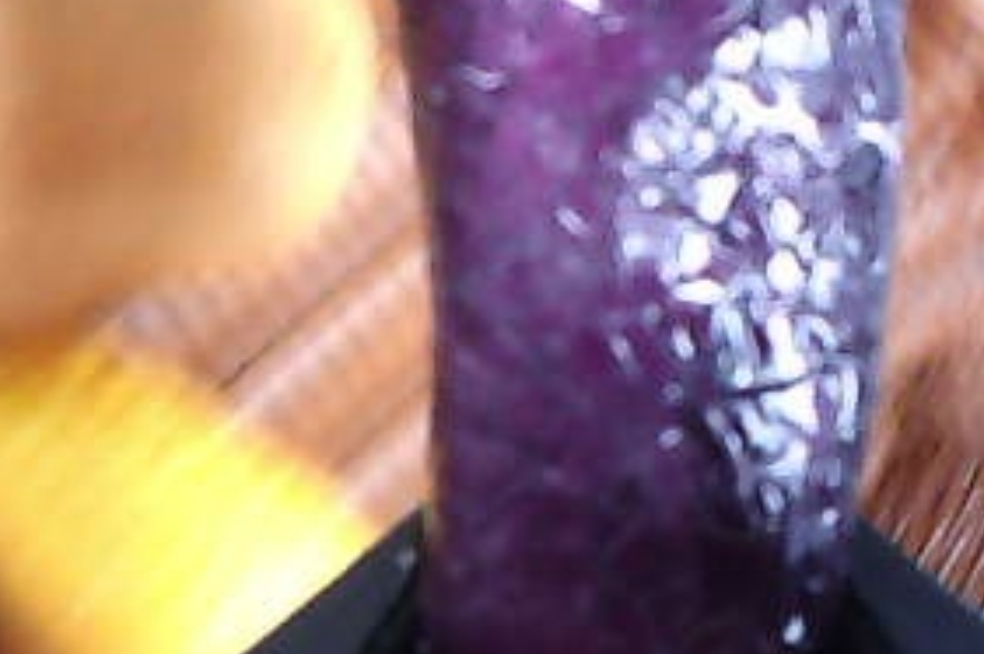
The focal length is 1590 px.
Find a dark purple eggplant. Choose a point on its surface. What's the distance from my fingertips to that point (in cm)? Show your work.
Where the fingertips would meet: pixel (624, 557), depth ≈ 13.3 cm
Dark purple eggplant: pixel (653, 61), depth ≈ 8.4 cm
Ahead = object depth - fingertip depth = 8.4 - 13.3 = -4.9 cm
Right of the fingertips ≈ 0.2 cm
Down from the fingertips ≈ -3.6 cm
Total distance = sqrt(ahead^2 + right^2 + down^2) = sqrt((-4.9)^2 + 0.2^2 + (-3.6)^2) = 6.1 cm
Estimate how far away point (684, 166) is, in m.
0.086
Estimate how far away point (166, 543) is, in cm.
21.1
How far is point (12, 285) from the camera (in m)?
0.207
